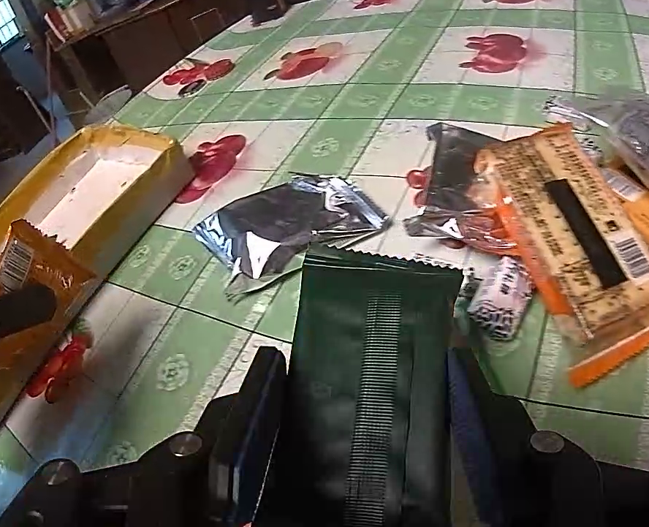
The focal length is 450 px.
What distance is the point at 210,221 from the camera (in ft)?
0.916

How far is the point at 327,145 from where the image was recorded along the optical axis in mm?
332

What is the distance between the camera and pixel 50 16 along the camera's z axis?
1576 mm

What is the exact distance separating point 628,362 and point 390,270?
0.118m

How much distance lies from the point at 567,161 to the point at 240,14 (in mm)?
1545

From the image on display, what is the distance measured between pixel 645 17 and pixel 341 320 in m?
0.494

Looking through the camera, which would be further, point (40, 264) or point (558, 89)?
point (558, 89)

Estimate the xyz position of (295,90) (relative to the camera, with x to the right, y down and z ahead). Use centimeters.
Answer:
(-3.0, -16.8, 41.7)

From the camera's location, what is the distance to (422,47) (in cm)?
40.7

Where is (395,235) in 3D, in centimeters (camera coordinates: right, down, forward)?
(4.0, -1.5, 25.0)

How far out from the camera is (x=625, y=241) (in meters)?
0.169

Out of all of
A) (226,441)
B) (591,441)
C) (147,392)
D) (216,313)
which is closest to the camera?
(226,441)

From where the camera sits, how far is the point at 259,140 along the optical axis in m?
0.370

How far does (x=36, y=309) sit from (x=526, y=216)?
0.767ft

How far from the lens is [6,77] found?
283.5 centimetres

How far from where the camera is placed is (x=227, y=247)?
0.261 metres
